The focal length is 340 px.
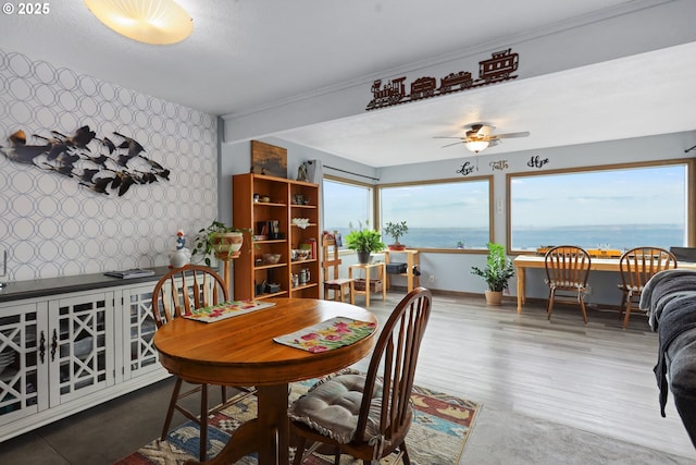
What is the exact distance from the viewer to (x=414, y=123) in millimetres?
3762

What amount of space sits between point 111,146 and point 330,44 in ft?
6.30

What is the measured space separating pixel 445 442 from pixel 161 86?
3216mm

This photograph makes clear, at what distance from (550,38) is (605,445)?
2299 millimetres

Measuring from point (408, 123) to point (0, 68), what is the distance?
3.26 metres

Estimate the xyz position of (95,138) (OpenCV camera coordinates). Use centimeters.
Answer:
(-193, -71, 263)

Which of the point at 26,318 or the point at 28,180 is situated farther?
the point at 28,180

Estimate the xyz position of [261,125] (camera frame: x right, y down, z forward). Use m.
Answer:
(-0.82, -1.01, 3.25)

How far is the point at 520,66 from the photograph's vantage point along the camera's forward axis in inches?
82.2

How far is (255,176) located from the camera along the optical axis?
3.58 meters

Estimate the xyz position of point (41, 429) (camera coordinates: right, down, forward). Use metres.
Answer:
(-1.83, 1.18, 2.07)

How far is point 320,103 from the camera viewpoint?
2.88 metres

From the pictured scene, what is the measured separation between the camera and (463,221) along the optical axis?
19.6 feet

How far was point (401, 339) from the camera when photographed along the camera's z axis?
1.23 metres

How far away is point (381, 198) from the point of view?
6695 mm

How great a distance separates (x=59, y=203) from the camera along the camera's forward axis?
2445mm

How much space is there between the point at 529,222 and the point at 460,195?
1.16 meters

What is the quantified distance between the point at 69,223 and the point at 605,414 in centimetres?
387

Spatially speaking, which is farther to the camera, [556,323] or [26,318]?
[556,323]

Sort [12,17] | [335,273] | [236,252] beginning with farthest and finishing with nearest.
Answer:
[335,273]
[236,252]
[12,17]

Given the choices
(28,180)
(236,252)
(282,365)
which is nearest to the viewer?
(282,365)

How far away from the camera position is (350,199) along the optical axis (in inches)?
239

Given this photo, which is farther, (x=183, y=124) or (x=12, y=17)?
(x=183, y=124)
